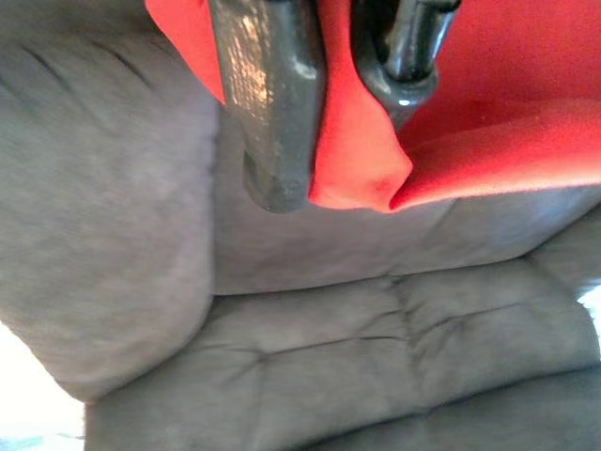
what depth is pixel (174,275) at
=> Approximately 0.495 meters.
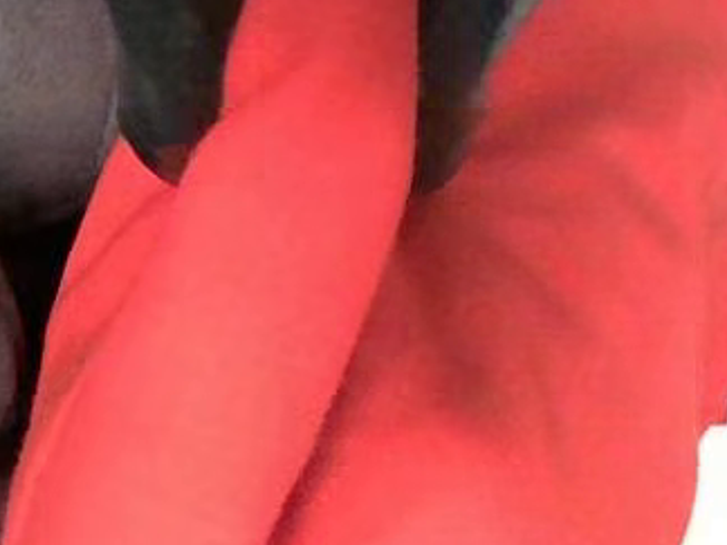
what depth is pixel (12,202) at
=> Approximately 0.185 meters.
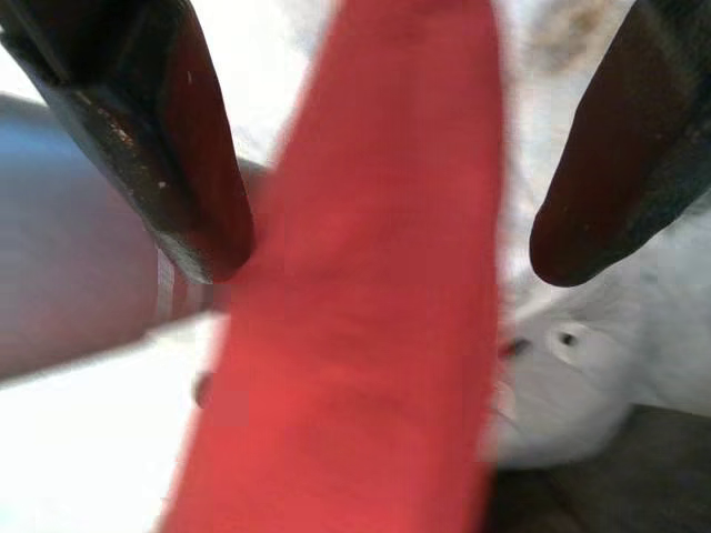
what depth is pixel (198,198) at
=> Approximately 0.067 meters.
